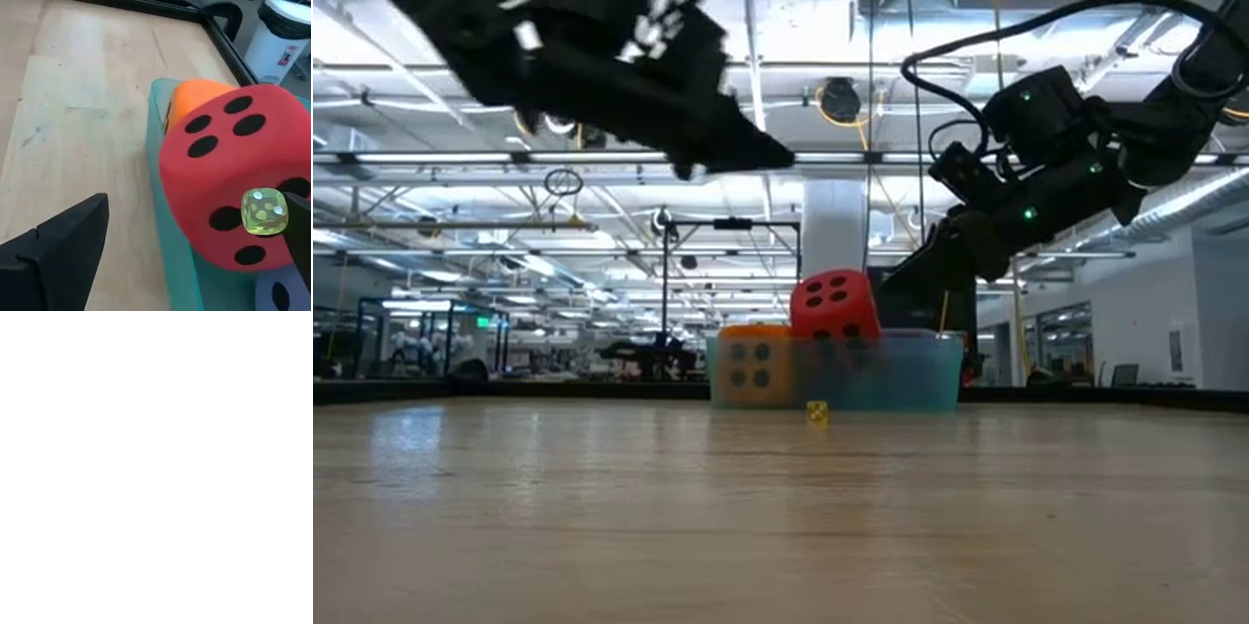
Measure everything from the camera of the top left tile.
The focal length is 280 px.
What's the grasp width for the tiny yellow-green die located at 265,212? About 1.6 centimetres, judging by the image.
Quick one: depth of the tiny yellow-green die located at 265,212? 10.0 centimetres.
